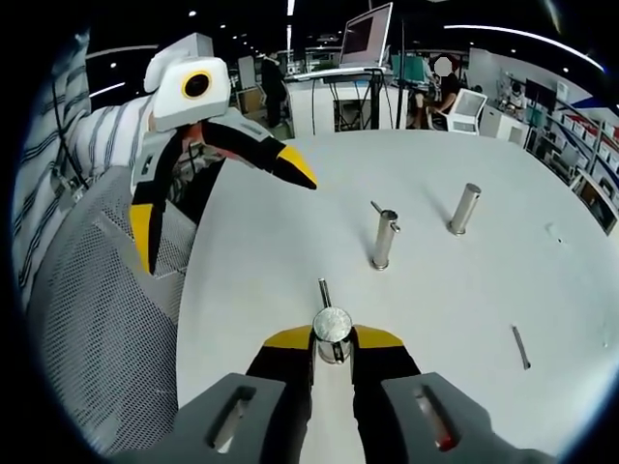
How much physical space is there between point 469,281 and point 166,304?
0.340 m

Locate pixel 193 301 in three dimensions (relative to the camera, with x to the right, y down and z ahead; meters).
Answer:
(-0.134, 0.067, 0.177)

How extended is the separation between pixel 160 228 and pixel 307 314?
13.7cm

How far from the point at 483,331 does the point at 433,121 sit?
214.4cm

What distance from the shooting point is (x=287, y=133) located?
108.05 inches

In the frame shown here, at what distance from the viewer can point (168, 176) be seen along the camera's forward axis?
132 millimetres

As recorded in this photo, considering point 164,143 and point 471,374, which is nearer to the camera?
point 471,374

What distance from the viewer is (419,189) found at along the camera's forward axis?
0.920ft

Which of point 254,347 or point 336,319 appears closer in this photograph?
point 336,319

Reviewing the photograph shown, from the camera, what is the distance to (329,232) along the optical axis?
23.1 centimetres

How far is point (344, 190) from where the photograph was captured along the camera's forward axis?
0.287m

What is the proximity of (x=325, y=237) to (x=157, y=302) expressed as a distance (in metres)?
0.219

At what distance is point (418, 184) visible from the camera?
0.291 meters

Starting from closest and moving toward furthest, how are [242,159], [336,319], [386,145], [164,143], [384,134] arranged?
[336,319], [164,143], [242,159], [386,145], [384,134]

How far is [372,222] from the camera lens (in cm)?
23.7

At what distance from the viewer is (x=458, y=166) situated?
1.106 ft

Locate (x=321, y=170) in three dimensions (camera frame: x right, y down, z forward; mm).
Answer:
(-1, -113, 335)
